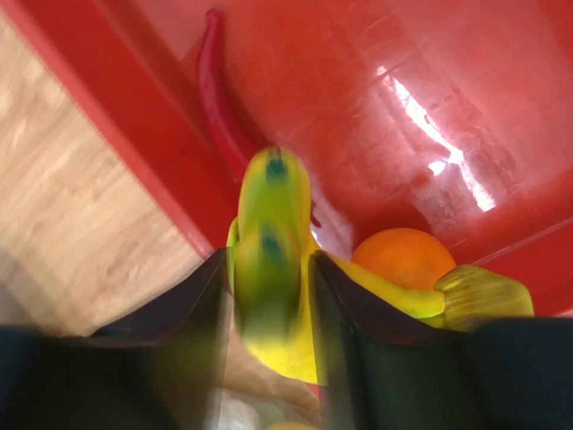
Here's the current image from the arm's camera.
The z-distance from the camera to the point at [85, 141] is 32 cm.
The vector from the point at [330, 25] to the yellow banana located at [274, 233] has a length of 19 cm.
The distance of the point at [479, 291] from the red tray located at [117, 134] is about 22 cm.
